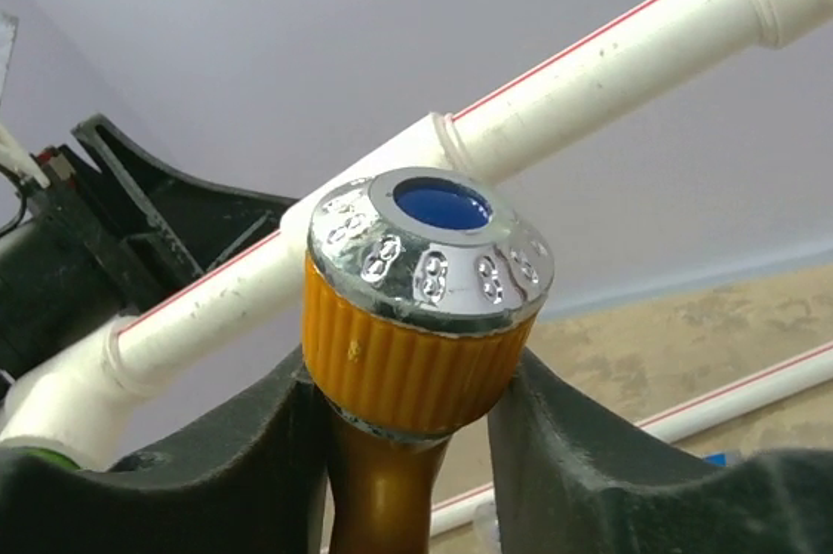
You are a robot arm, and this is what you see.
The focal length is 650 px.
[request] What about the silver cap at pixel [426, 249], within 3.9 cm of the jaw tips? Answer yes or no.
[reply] no
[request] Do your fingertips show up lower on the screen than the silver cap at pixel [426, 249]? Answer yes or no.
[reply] yes
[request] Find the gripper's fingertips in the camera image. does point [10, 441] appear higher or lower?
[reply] lower
